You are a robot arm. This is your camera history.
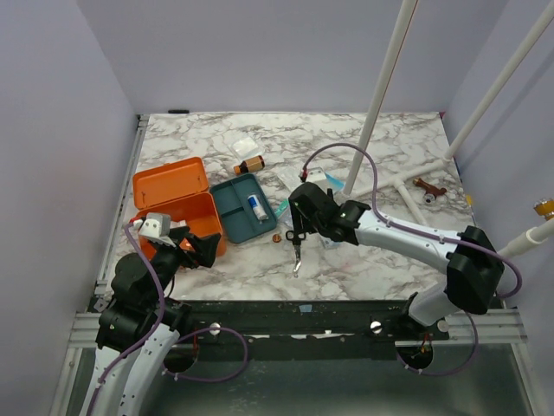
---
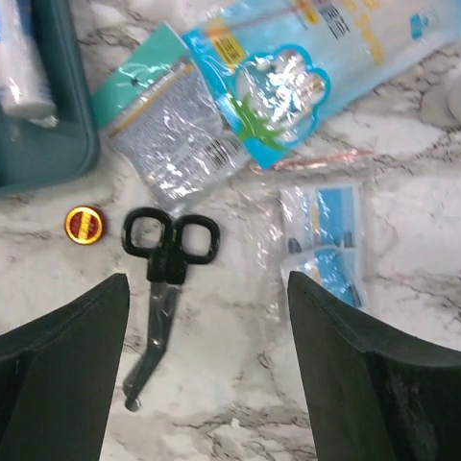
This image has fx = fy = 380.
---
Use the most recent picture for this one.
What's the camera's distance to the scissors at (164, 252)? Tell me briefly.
It's roughly 242 mm from the lens.
